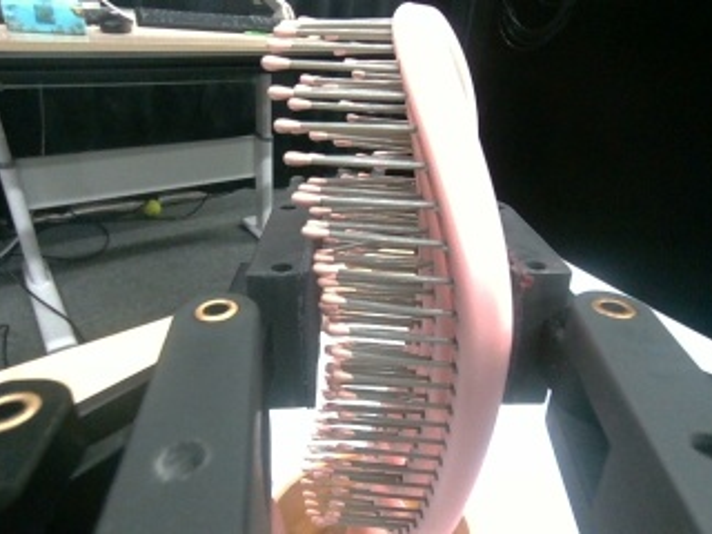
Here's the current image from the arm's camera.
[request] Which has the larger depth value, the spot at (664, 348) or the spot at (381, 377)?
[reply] The spot at (381, 377).
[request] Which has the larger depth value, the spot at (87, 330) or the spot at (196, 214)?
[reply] The spot at (196, 214).
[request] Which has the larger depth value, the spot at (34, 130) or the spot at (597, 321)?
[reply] The spot at (34, 130).
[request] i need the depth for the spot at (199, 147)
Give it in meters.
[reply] Approx. 1.58 m.
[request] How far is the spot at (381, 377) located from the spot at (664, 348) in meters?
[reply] Approx. 0.05 m.
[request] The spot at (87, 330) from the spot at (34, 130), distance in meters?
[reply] Approx. 0.62 m.
